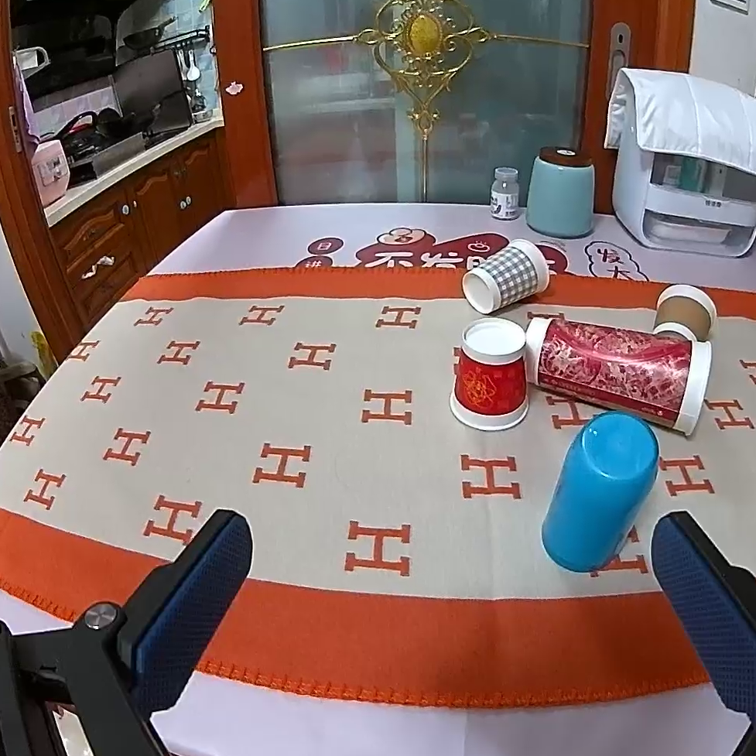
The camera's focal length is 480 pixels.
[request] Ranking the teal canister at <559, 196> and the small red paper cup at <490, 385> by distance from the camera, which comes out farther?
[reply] teal canister
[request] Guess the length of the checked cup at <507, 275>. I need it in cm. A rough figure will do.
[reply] 11
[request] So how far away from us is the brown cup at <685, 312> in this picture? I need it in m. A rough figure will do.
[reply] 0.47
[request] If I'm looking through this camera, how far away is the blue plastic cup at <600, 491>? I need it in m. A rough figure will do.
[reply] 0.26
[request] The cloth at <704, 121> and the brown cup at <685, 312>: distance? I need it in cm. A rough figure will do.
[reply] 36
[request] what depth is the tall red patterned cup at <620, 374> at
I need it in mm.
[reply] 393
